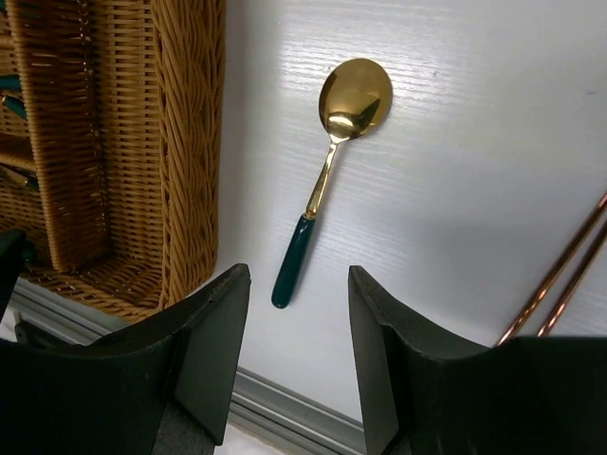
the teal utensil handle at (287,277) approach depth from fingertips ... 2.5 inches
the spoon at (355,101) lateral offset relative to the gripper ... 1.2 inches right
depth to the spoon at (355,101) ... 8.7 inches
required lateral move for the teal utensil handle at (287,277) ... left
